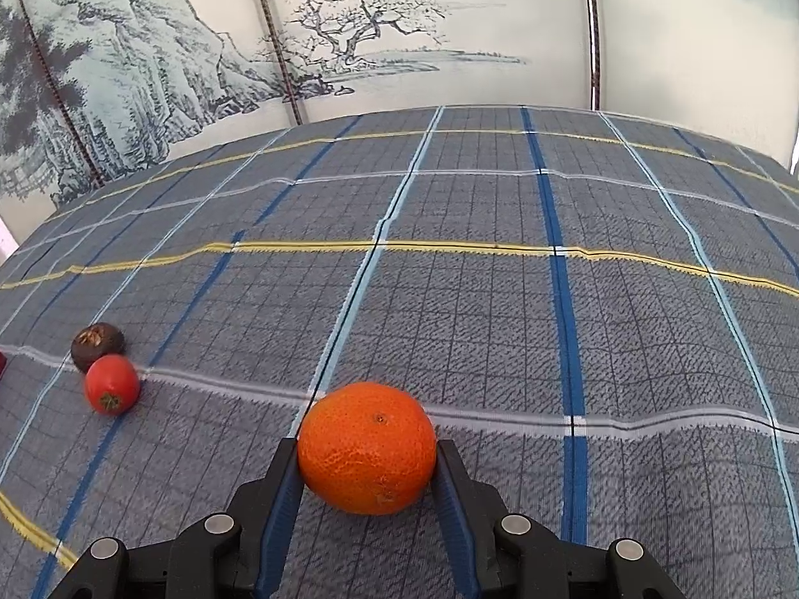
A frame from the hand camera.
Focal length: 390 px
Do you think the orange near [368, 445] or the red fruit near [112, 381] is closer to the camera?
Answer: The orange
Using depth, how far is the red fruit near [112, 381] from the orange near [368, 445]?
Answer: 14cm
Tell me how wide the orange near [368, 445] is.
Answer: 4cm
